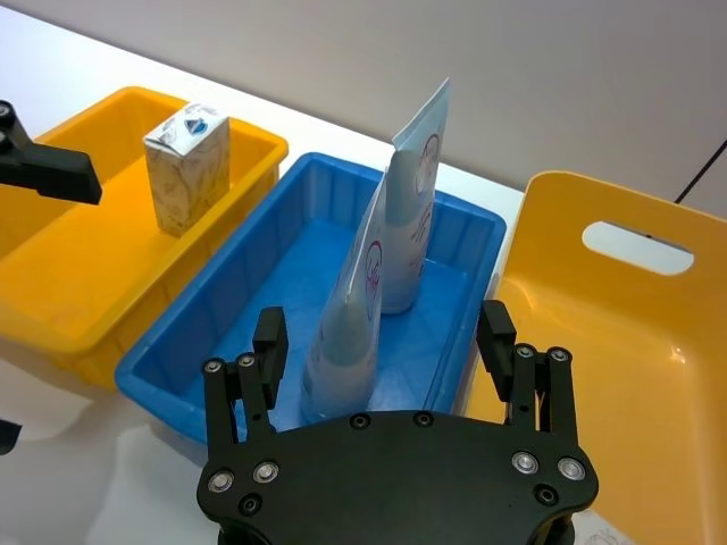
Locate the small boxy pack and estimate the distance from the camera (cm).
x=187, y=165, 32 cm
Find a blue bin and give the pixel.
x=227, y=301
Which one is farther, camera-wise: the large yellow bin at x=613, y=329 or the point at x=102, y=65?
point at x=102, y=65
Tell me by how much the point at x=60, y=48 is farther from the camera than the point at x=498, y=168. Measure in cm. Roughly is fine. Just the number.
9
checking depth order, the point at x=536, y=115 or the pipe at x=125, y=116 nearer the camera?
not in frame
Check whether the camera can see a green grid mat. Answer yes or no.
no
